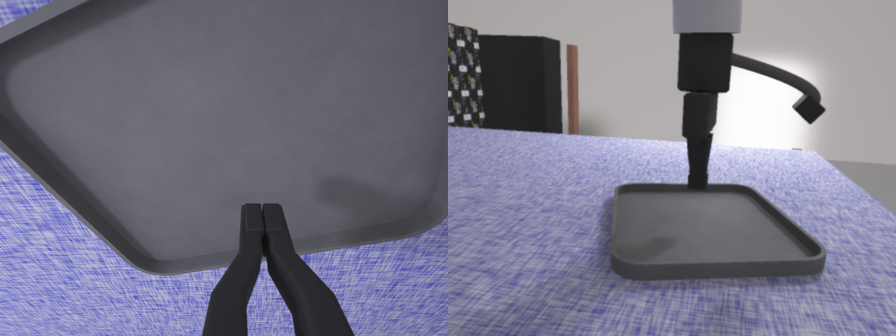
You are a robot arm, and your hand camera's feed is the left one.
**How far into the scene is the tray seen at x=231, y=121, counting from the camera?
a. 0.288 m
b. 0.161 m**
b.

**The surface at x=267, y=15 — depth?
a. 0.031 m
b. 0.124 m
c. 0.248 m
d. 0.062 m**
b.

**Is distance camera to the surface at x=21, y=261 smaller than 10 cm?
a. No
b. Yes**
a.

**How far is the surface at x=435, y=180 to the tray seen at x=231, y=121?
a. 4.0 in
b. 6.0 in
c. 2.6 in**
b.

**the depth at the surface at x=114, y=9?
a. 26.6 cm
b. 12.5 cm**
b.

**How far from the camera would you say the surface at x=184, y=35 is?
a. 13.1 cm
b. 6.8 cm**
a.

